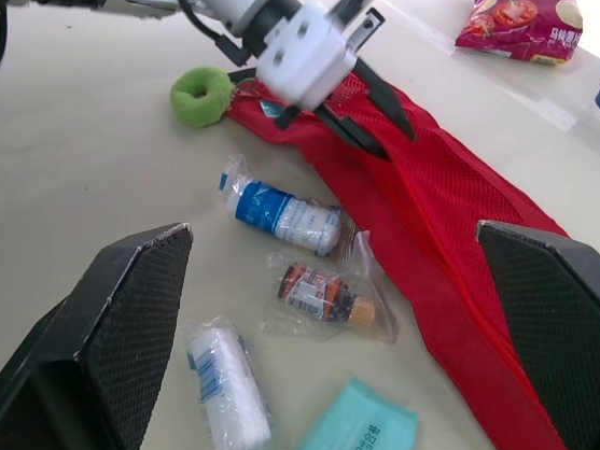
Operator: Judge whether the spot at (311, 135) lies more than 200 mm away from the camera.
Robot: Yes
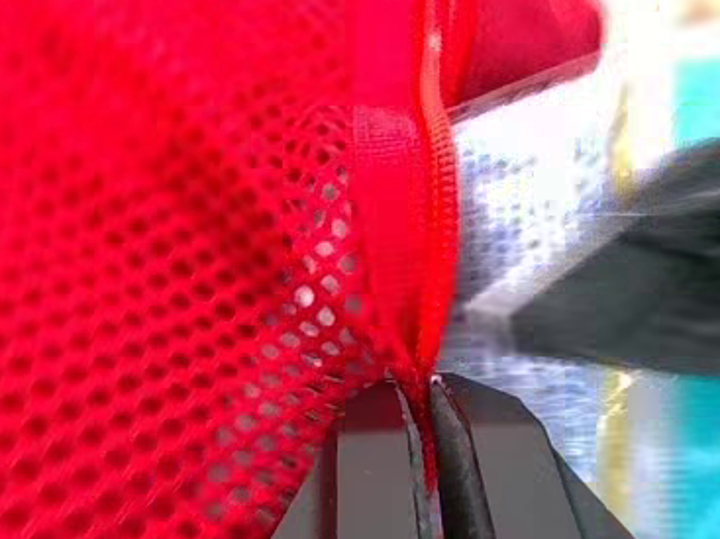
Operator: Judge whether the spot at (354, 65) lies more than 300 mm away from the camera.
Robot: No
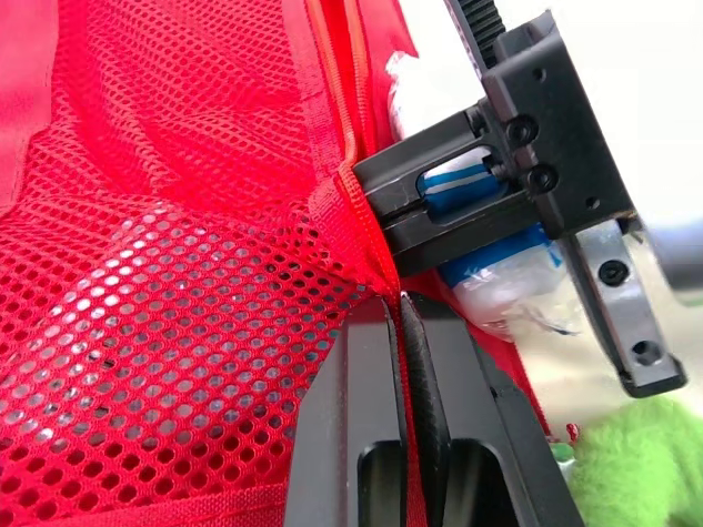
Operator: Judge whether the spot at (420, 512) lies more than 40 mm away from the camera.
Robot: Yes
